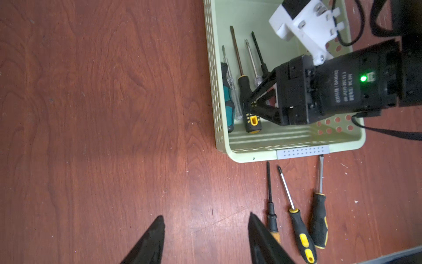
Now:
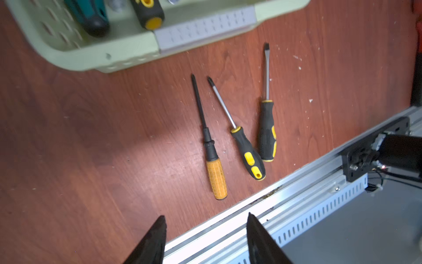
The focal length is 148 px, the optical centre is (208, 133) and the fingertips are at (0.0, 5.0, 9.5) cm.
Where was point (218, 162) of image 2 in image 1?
[278, 235]
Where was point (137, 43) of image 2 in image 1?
[267, 155]
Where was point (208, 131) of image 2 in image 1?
[273, 205]
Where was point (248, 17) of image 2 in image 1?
[325, 150]
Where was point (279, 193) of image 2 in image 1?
out of view
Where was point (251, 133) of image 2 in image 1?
[304, 217]
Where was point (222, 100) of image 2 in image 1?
[286, 184]
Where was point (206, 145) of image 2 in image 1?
[270, 217]
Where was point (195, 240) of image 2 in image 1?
out of view
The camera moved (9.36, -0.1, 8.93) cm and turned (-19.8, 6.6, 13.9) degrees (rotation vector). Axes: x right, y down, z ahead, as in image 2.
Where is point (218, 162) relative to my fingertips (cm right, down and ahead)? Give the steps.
In image 1: (278, 235)
Lens distortion: small
Corrected for the turn = (278, 235) rotated by (19.8, -6.6, -13.9) degrees = (263, 156)
Parallax in x = 263 - 218 = 45 px
Pixels from centre = 263 - 208 = 55 px
Depth = (focal length * move right - pixels from centre * move ahead) / parallax = (148 * 9.36 - 55 * 8.93) / 45 = (1385.28 - 491.15) / 45 = 894.13 / 45 = 19.9 cm
Right of the camera ≈ 1.3 cm
Down from the camera ≈ 3.7 cm
From the fingertips = (right, down, depth) - fingertips = (1.3, 3.7, 19.9) - (0.0, 5.0, 9.5) = (1.3, -1.3, 10.4) cm
Between the fingers? no
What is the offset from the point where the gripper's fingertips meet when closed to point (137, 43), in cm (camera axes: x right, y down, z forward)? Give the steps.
In image 1: (267, 155)
Lens distortion: small
Corrected for the turn = (267, 155) rotated by (19.8, -6.6, -13.9) degrees = (246, 91)
Parallax in x = 246 - 137 = 109 px
Pixels from centre = 246 - 208 = 38 px
Depth = (focal length * move right - pixels from centre * move ahead) / parallax = (148 * 9.36 - 38 * 8.93) / 109 = (1385.28 - 339.34) / 109 = 1045.94 / 109 = 9.6 cm
Right of the camera ≈ -4.6 cm
Down from the camera ≈ -5.5 cm
From the fingertips = (right, down, depth) - fingertips = (-4.6, -5.5, 9.6) - (0.0, 5.0, 9.5) = (-4.6, -10.5, 0.1) cm
Between the fingers? no
